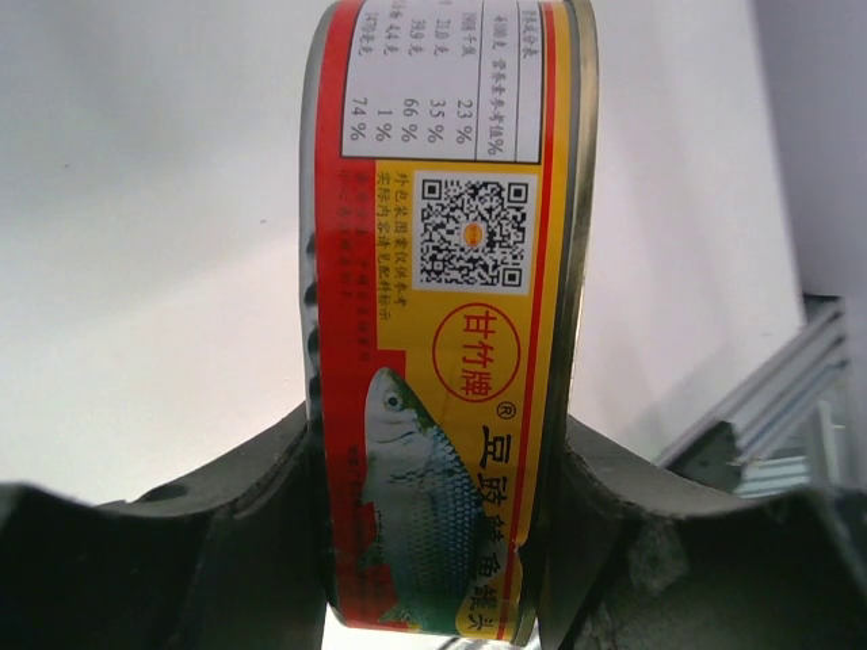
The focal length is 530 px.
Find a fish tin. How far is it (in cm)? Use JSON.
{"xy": [450, 114], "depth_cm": 7.7}
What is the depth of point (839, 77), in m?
0.455
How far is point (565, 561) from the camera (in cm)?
8.3
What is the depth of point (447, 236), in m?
0.078
